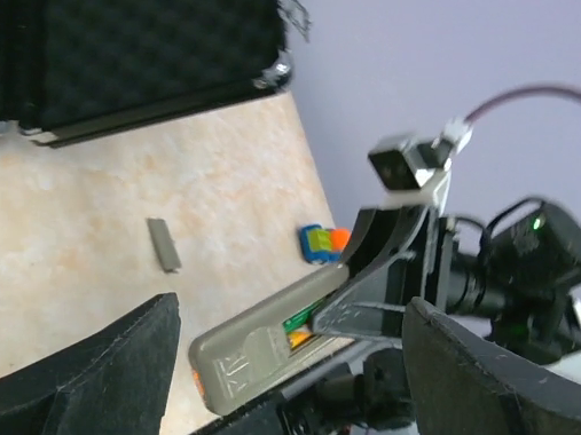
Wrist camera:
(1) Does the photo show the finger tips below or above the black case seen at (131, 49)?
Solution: In the photo, the finger tips are below the black case seen at (131, 49).
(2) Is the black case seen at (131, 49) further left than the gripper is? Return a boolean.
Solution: True
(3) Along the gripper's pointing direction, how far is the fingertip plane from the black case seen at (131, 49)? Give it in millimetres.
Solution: 284mm along the approach axis.
